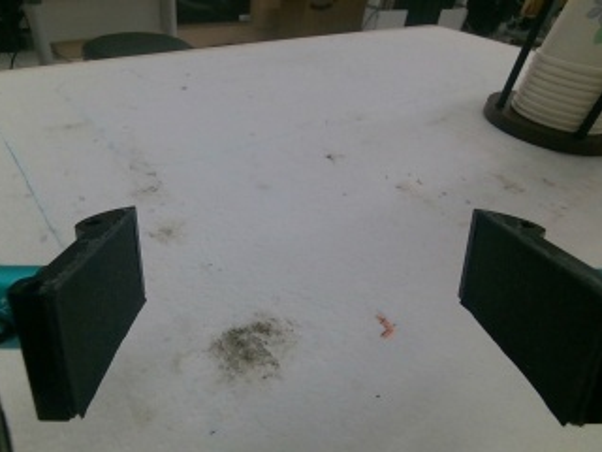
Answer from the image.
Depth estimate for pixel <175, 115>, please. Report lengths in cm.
29.6
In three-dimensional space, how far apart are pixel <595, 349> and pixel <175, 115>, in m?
0.285
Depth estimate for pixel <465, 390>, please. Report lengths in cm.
14.8
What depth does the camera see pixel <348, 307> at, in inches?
6.7
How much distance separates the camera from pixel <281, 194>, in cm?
23.1
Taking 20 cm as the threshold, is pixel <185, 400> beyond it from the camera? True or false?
false
